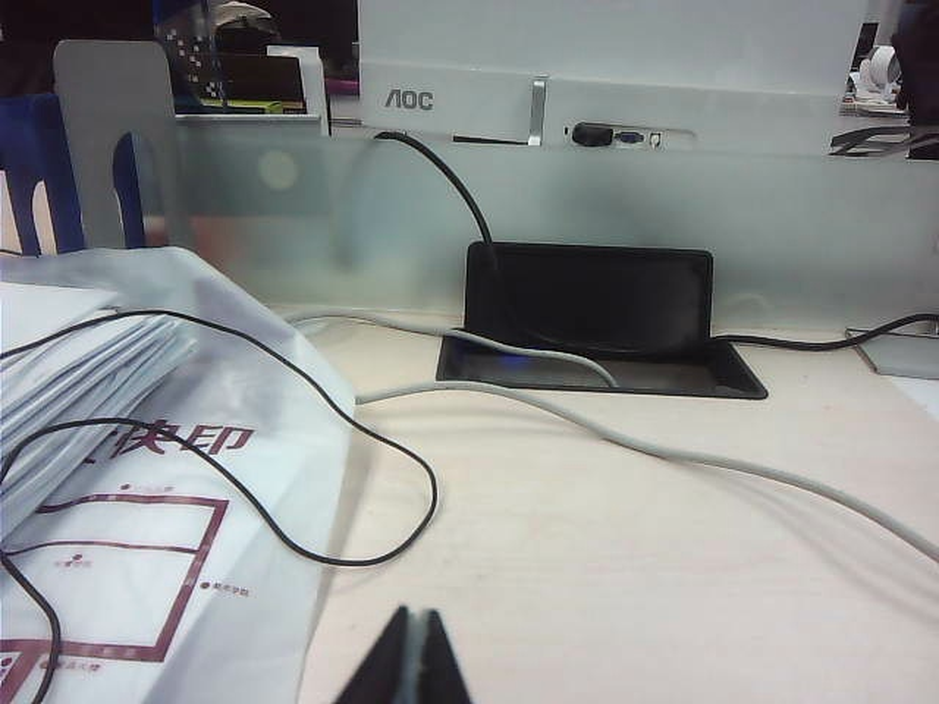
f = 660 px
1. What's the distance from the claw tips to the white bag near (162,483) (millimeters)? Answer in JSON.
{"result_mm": 300}
